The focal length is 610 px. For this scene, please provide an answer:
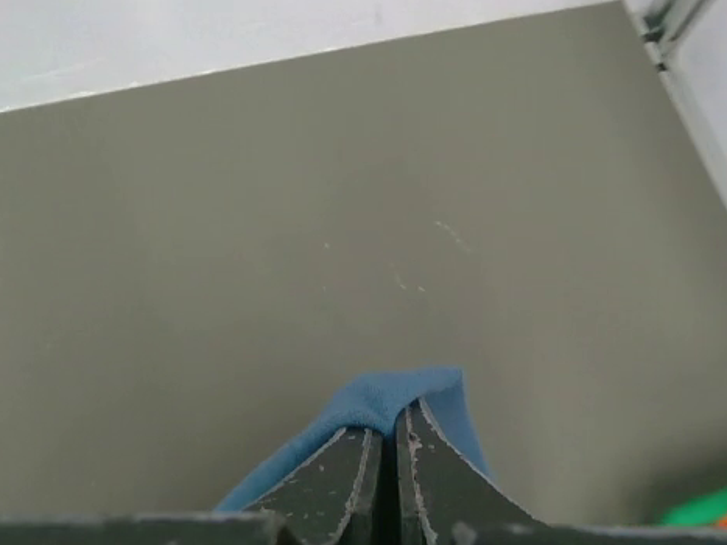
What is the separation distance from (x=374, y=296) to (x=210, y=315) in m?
0.101

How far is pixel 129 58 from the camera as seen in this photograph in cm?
41.5

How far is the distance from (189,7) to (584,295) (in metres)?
0.310

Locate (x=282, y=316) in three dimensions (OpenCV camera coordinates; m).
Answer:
(-0.050, 0.028, 0.381)

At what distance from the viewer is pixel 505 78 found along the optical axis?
458 mm

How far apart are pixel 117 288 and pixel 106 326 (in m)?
0.024

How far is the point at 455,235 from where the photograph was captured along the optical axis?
40.9cm

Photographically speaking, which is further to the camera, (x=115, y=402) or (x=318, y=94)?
(x=318, y=94)

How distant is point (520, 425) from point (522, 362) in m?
0.041

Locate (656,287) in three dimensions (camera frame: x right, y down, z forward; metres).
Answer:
(0.201, 0.010, 0.406)

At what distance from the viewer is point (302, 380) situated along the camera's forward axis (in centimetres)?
36.8

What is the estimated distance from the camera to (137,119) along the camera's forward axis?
42.5cm

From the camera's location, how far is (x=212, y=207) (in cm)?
40.5

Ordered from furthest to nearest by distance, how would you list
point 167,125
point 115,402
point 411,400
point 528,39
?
point 528,39 > point 167,125 > point 115,402 > point 411,400

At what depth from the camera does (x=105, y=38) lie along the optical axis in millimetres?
394

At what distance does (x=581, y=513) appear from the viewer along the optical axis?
0.349 metres

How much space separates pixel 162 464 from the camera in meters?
0.347

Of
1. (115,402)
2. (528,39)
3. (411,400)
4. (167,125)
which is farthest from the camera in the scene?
(528,39)

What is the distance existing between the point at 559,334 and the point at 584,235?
0.075 m

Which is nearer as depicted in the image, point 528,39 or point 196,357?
point 196,357

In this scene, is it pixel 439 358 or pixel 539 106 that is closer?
pixel 439 358

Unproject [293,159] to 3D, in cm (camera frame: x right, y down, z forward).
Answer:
(-4.6, -7.5, 42.1)

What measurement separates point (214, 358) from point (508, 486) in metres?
0.192
